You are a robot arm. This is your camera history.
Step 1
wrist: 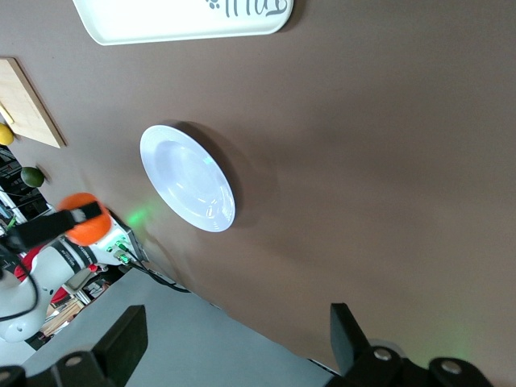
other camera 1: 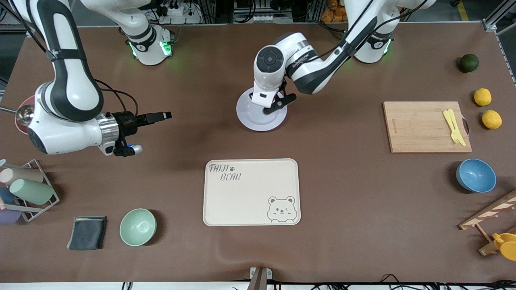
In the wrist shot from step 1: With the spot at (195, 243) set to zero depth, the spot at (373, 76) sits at -458 mm.
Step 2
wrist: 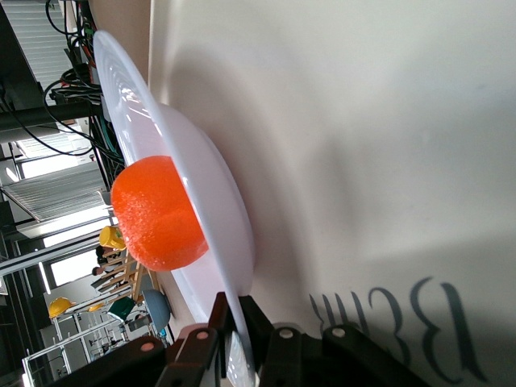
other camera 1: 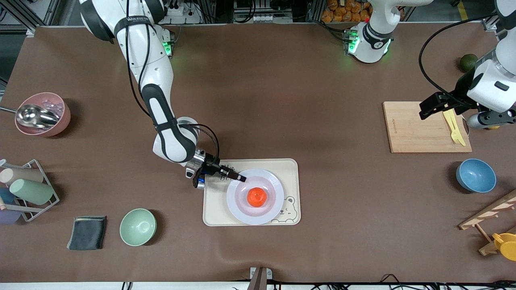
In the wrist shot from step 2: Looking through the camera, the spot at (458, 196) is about 72 mm away.
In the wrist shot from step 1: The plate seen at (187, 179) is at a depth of 591 mm.
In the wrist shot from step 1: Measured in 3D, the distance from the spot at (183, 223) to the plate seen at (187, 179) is 181 mm.
